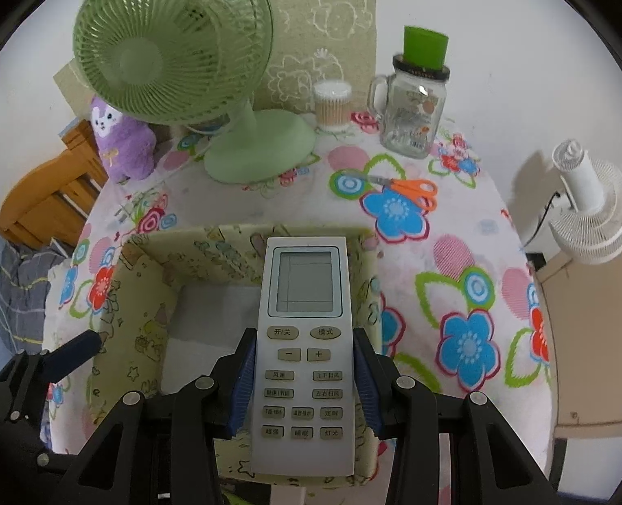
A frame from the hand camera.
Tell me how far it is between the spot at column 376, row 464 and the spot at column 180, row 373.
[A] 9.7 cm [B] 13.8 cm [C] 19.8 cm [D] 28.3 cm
C
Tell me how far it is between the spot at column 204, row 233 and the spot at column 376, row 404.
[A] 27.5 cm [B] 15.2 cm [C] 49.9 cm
B
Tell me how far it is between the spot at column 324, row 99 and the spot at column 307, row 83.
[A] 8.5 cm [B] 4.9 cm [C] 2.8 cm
A
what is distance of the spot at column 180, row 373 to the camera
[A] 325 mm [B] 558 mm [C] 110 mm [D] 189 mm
D
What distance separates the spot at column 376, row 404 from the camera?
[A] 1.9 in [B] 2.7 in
B
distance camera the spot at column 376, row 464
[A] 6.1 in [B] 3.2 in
A
